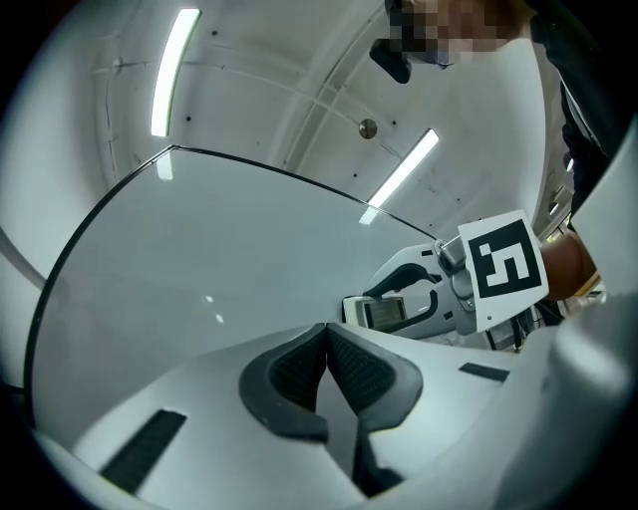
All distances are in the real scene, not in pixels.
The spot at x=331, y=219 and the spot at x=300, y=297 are 21.8 centimeters apart.
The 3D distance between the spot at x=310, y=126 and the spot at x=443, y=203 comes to 329.5 centimeters.
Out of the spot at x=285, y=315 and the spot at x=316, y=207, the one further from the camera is the spot at x=316, y=207.
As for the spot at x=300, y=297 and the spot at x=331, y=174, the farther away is the spot at x=331, y=174.
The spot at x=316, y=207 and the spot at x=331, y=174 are 223.9 centimeters apart.
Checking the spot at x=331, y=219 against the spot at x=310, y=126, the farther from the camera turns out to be the spot at x=310, y=126.
